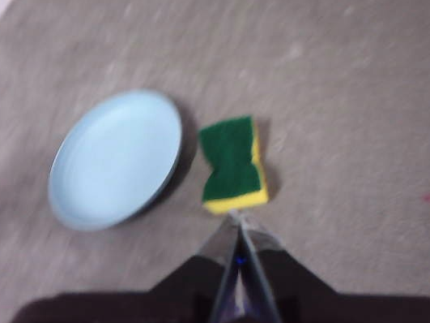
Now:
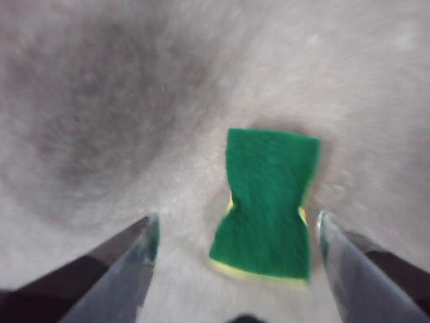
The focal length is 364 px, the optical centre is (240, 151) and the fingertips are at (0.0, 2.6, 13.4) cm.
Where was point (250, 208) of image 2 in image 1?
[218, 165]
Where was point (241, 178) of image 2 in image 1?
[211, 152]
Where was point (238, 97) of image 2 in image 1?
[206, 120]
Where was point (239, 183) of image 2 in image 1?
[210, 155]
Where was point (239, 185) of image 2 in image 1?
[210, 156]
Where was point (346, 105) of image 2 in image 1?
[271, 98]
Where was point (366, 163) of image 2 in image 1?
[289, 124]
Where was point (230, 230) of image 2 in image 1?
[210, 181]
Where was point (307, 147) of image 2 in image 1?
[245, 122]
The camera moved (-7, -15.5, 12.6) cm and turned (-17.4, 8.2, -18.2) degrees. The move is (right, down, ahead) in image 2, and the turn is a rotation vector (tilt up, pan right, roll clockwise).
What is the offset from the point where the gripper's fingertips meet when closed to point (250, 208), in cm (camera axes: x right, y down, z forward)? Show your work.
In image 1: (218, 165)
Lens distortion: small
Without the rotation = (218, 165) rotated by (17.4, -8.2, 18.2) degrees = (178, 36)
Shift in y = 36 − 208 = -172 px
Pixels from centre = 36 − 151 = -115 px
Depth = (focal length × move down − pixels from centre × move ahead) / shift = (364 × (-15.5) − (-115) × 12.6) / (-172) = (-5642 − (-1449)) / (-172) = -4193 / (-172) = 24.4 cm
Right of the camera = (x − centre x) × depth / focal length = (250 − 240) × 24.4 / 364 = 0.7 cm
Down from the camera = (y − centre y) × depth / focal length = (208 − 151) × 24.4 / 364 = 3.8 cm
Offset = (right, down, depth) − fingertips = (0.7, 3.8, 24.4) − (0.0, 2.6, 13.4) = (0.7, 1.2, 11.0) cm
Would closing now pinch that exact spot? no
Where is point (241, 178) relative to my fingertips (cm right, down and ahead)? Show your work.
In image 1: (211, 152)
Lens distortion: small
Without the rotation = (211, 152) rotated by (17.4, -8.2, 18.2) degrees = (175, 20)
Shift in y = 20 − 178 = -158 px
Pixels from centre = 20 − 151 = -131 px
Depth = (focal length × move down − pixels from centre × move ahead) / shift = (364 × (-15.5) − (-131) × 12.6) / (-158) = (-5642 − (-1650.6)) / (-158) = -3991.4 / (-158) = 25.3 cm
Right of the camera = (x − centre x) × depth / focal length = (241 − 240) × 25.3 / 364 = 0.1 cm
Down from the camera = (y − centre y) × depth / focal length = (178 − 151) × 25.3 / 364 = 1.9 cm
Offset = (right, down, depth) − fingertips = (0.1, 1.9, 25.3) − (0.0, 2.6, 13.4) = (0.1, -0.7, 11.9) cm
Would closing now pinch that exact spot? no
